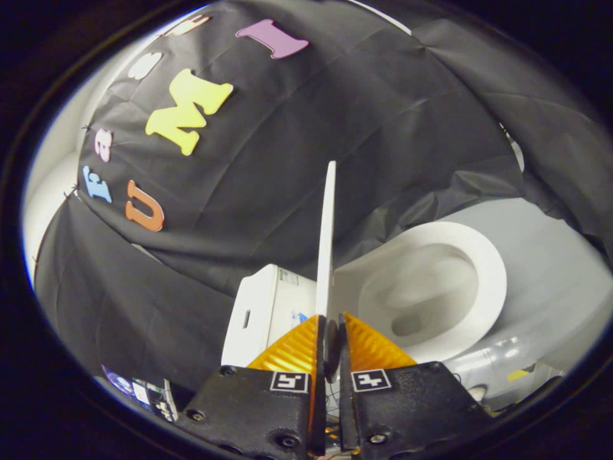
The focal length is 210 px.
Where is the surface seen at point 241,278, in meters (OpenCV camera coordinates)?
(-0.473, 0.390, 1.393)

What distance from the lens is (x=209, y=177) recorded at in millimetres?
891

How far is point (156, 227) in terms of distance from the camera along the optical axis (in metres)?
1.061

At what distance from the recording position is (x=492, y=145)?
1.792 ft

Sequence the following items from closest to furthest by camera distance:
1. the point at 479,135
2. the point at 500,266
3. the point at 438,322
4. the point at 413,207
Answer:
the point at 500,266, the point at 438,322, the point at 479,135, the point at 413,207

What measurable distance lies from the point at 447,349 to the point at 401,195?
0.962 m

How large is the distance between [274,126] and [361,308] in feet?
2.767

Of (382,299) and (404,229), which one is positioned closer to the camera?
(382,299)

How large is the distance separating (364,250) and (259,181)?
756mm

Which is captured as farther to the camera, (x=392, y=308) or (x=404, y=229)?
(x=404, y=229)

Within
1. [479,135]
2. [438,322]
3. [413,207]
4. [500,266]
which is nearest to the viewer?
[500,266]

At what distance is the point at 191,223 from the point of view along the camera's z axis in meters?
1.077

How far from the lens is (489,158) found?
0.609 meters

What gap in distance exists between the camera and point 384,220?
1.122 meters

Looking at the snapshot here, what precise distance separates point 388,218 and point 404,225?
10.2cm

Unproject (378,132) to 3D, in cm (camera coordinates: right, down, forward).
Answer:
(31.5, -51.4, 79.5)

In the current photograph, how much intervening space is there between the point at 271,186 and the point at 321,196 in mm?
255

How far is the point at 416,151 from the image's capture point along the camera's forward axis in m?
0.822

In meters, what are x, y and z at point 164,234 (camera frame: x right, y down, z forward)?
(-0.930, 0.024, 1.097)

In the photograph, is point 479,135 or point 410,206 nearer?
point 479,135

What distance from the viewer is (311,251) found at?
50.46 inches

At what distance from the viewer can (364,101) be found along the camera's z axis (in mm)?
693

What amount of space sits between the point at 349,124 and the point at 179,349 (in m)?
1.802
